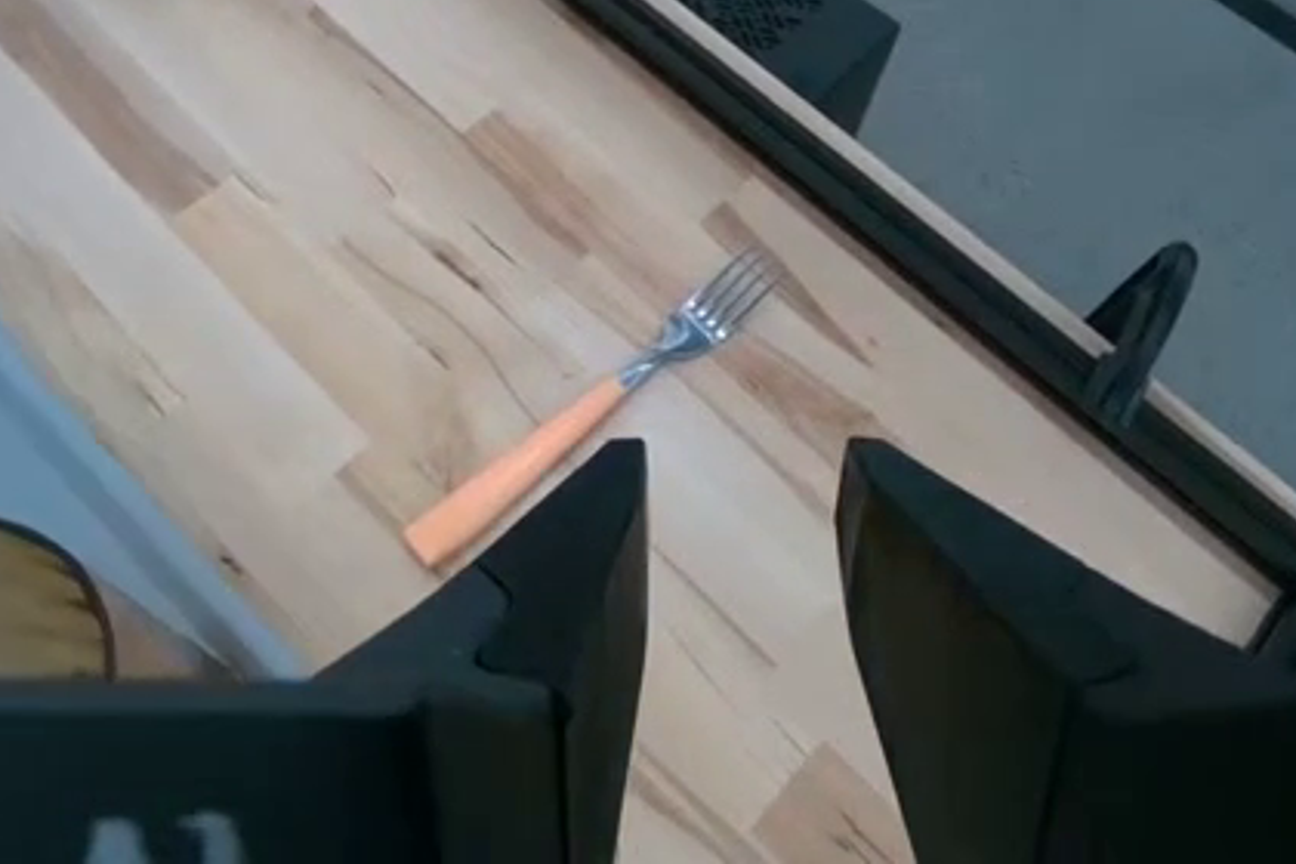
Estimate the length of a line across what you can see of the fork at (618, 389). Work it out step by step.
Actual size ≈ 20.6 cm
Endpoints: (417, 556), (769, 266)
Apparent size = √((769 - 417)² + (556 - 266)²) = 456 px
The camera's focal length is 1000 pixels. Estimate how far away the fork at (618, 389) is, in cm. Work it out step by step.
Distance = focal length · actual size / apparent size = 1000 · 20.6 / 456 = 45.2 cm
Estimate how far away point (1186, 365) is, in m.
1.420
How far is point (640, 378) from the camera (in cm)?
44.6
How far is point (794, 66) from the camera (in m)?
0.875
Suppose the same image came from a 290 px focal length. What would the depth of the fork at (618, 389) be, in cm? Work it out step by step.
Distance = focal length · actual size / apparent size = 290 · 20.6 / 456 = 13.1 cm
